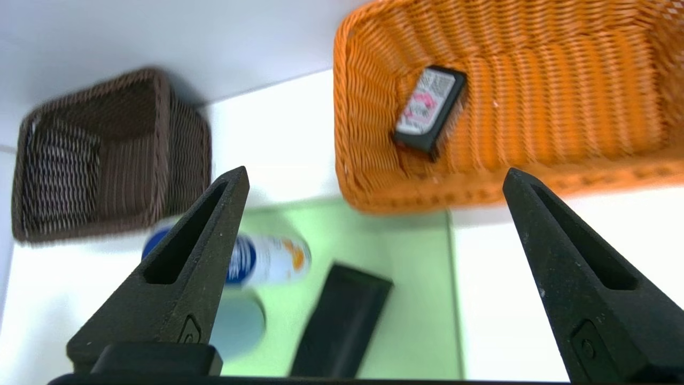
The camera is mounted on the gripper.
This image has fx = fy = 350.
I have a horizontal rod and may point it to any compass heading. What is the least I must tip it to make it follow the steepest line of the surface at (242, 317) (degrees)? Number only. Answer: 86
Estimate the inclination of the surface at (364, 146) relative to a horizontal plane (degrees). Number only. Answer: 73
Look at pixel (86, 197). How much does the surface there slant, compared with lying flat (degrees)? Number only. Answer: 66
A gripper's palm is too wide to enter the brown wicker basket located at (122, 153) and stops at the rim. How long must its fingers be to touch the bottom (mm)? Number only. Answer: 95
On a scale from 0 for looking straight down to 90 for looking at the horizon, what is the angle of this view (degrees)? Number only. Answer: 26
